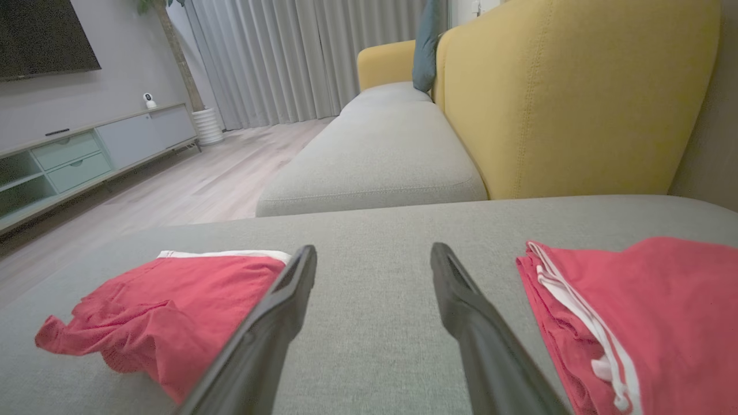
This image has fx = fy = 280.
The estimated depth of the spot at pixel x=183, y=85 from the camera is 3.15 m.
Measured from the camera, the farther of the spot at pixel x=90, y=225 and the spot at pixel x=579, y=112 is the spot at pixel x=90, y=225.
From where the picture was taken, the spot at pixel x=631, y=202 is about 0.40 m away.
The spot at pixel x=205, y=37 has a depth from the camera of 3.38 m.
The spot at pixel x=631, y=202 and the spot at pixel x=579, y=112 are 0.16 m apart.
